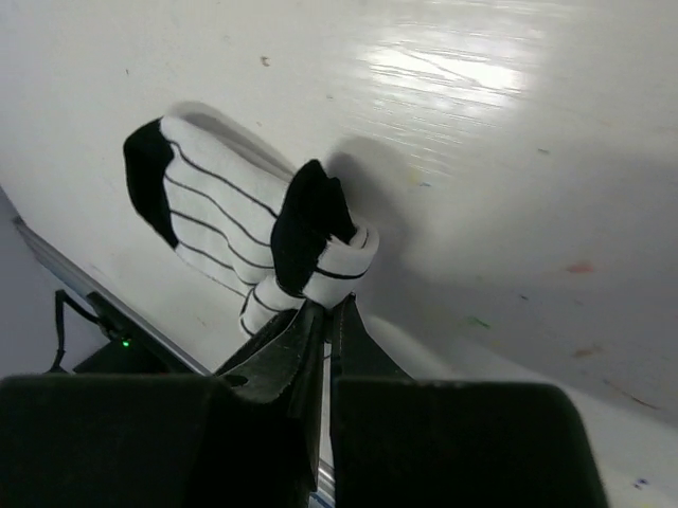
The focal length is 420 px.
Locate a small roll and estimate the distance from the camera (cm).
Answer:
[318, 238], 12.1 cm

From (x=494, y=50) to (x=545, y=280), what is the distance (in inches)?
2.28

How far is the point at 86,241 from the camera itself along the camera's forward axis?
38.8cm

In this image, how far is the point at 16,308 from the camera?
2.016 ft

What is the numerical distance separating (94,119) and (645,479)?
28.4 cm

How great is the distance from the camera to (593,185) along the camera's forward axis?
0.087 m

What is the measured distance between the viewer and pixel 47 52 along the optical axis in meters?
0.213

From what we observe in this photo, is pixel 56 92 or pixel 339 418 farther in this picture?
pixel 56 92

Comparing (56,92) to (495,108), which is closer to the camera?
(495,108)

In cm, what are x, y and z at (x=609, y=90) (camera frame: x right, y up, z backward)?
(4.8, 3.0, -7.6)

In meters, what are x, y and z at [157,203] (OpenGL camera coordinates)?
(-0.087, 0.022, -0.190)

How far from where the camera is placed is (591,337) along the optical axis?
4.25 inches

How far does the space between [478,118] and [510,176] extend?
0.016 metres

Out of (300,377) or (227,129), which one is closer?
(300,377)

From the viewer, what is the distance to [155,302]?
35.7 cm

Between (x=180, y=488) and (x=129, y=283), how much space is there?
39.1 centimetres

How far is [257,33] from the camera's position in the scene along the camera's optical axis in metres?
0.120

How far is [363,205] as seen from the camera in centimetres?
13.3
